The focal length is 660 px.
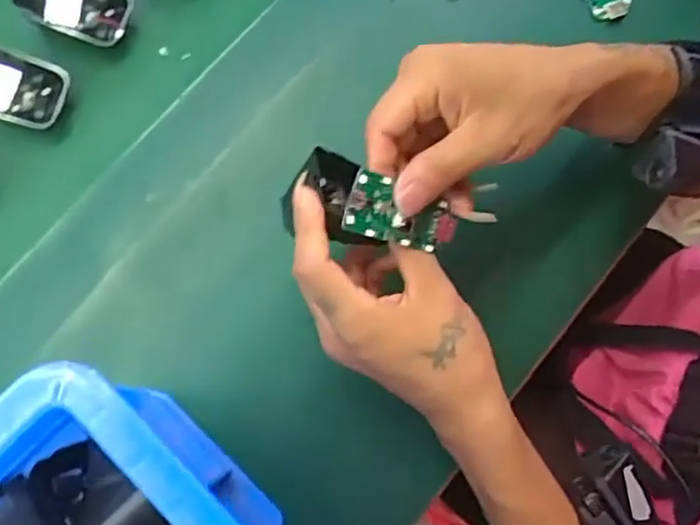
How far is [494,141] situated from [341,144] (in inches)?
6.22

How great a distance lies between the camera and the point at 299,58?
0.449m

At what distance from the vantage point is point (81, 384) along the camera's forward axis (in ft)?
0.892

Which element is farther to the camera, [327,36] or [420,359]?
[327,36]

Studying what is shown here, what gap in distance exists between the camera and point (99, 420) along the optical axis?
26.9cm

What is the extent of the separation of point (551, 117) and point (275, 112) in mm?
190

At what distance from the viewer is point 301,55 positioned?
44.9cm

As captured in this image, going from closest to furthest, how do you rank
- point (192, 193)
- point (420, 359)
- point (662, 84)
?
point (420, 359) < point (662, 84) < point (192, 193)

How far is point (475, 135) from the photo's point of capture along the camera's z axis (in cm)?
33.0

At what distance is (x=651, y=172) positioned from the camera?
369mm

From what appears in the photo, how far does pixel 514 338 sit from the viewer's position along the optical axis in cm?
43.8

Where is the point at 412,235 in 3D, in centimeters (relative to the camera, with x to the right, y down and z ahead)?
(3.3, -1.4, 35.2)

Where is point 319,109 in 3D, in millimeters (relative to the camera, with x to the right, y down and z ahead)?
(-21, -105, 455)

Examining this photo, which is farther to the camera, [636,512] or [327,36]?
[327,36]

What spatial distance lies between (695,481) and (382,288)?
0.258 metres

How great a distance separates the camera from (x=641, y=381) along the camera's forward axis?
0.514 metres

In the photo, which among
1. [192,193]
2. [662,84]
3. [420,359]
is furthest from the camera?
[192,193]

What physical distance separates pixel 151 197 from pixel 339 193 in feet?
0.471

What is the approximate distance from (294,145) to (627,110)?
0.699 ft

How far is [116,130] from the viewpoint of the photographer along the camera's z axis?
475 mm

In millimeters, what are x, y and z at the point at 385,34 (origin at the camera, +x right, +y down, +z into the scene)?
(25, -161, 468)

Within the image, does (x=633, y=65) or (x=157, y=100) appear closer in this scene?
(x=633, y=65)

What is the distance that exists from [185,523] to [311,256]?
0.133m
